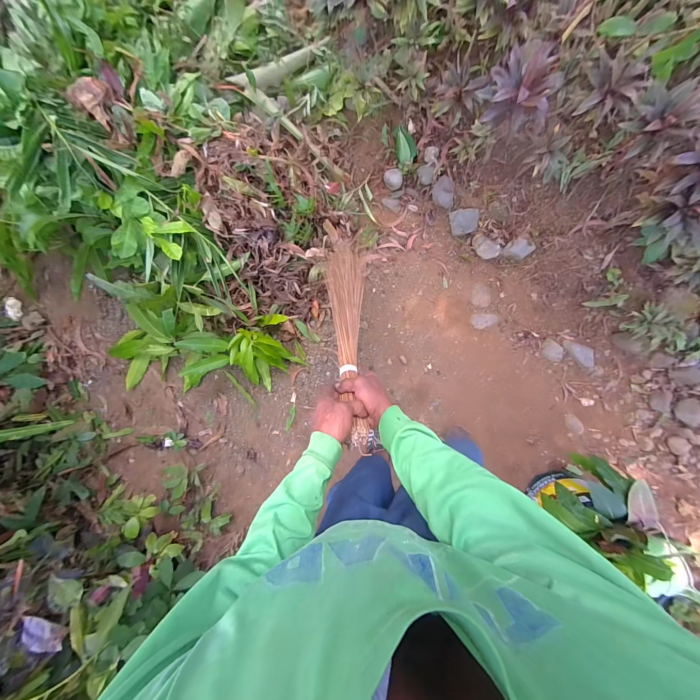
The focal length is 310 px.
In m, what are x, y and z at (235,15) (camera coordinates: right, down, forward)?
(-0.381, -1.115, 1.039)

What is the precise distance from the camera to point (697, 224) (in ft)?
2.20

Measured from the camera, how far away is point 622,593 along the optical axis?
0.784 feet

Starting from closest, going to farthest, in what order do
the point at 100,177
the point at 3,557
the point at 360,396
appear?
the point at 360,396 → the point at 100,177 → the point at 3,557

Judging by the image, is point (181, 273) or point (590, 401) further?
point (590, 401)

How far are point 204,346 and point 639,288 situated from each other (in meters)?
1.57

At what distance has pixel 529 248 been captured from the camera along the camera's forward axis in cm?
110.3

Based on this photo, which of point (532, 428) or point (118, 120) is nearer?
point (118, 120)

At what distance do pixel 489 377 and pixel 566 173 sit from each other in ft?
2.35

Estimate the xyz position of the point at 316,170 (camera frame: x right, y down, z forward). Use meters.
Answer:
(-0.120, -0.634, 1.103)

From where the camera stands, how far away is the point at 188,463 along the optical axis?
131.8 centimetres

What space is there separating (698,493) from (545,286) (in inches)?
41.44

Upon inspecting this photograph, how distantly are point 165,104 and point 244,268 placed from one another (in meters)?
0.52

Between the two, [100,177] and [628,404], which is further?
[628,404]

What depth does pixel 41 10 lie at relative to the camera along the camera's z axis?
915 millimetres

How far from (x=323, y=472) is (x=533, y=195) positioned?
111.4 cm

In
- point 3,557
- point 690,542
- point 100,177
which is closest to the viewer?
point 100,177

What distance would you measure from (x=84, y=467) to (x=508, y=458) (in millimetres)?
1753

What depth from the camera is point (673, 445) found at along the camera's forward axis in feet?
4.00

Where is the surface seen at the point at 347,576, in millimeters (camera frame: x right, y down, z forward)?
(-2, 170, 234)

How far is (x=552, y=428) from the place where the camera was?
4.063ft

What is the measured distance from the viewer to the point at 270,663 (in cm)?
18.3

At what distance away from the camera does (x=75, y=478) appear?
129.8 centimetres
